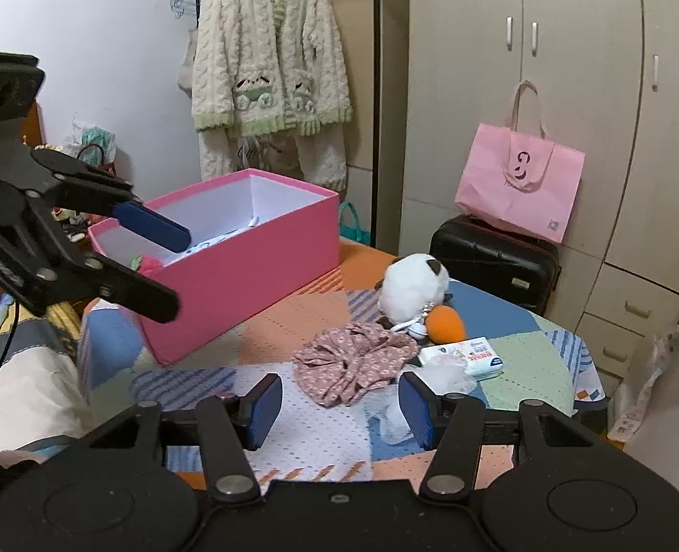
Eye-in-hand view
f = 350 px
1. How big is the depth gap between the spot at [77, 328] and the spot at [249, 439], in centimetres? Just the number.
81.9
2. The spot at [255, 15] closer than the spot at [199, 235]?
No.
3. Relative to the camera, is the spot at [387, 153] farther off than the spot at [328, 336]?
Yes.
4. Tell me the distance between the camera and the spot at [315, 247]. Report lengths in centimetres. Just the number.
45.4
5. Can you estimate how far the spot at [199, 235] is from the spot at [315, 247], in centimetres? Just the number.
20.9
